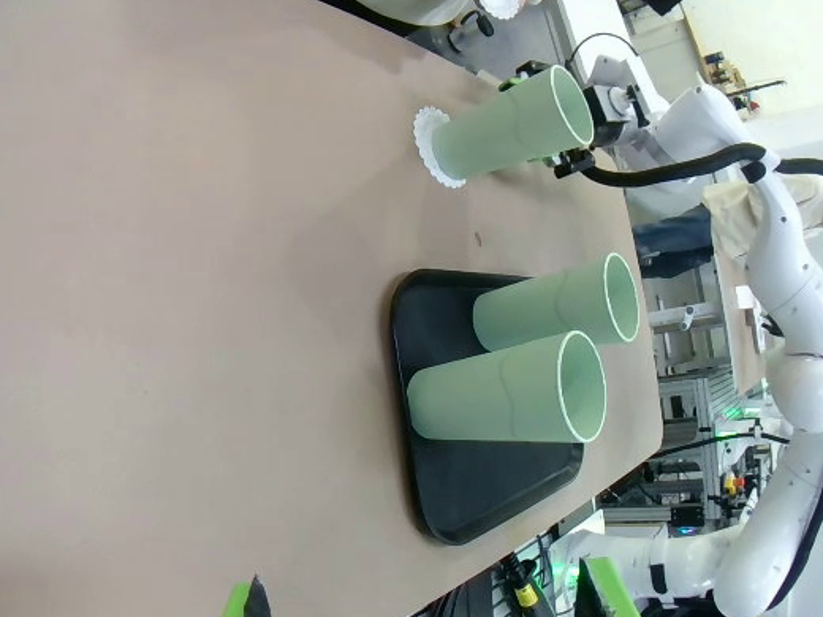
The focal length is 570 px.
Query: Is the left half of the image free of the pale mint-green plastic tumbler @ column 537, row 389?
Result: Yes.
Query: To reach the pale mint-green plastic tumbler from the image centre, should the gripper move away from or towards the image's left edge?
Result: Away from.
